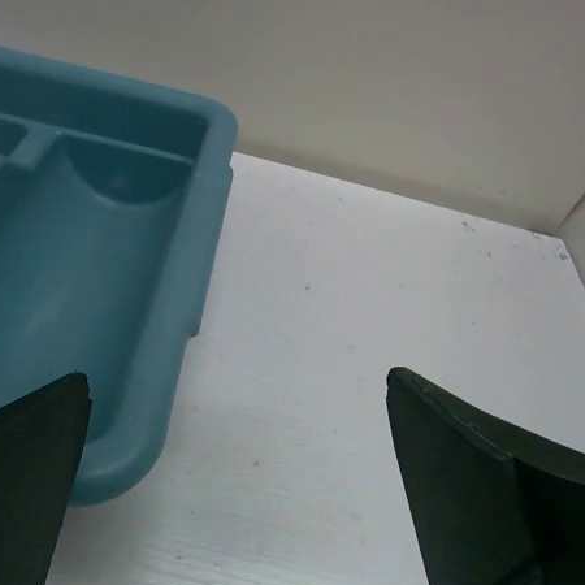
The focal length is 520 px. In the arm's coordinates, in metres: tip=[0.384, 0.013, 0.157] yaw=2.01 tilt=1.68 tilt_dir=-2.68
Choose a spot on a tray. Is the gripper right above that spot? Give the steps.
Tray: at (33, 202)
Spot straight below the gripper: (187, 558)
Offset right in the picture ≈ -0.129 m
Offset up in the picture ≈ 0.206 m
Picture right, in the arm's axes = (cos(yaw), sin(yaw)) = (cos(2.01), sin(2.01)) = (-0.425, 0.905)
Picture up, in the arm's axes = (-sin(yaw), cos(yaw)) = (-0.905, -0.425)
Move = offset right * picture right + offset up * picture up = -0.129 * (-0.425, 0.905) + 0.206 * (-0.905, -0.425) = (-0.132, -0.204) m
Goal = tip + move = (0.384, 0.013) + (-0.132, -0.204) = (0.252, -0.191) m
Distance to move = sqrt((-0.132)^2 + (-0.204)^2) = 0.243 m
Lined up (within 0.02 m)? 0.243 >= 0.02, so no
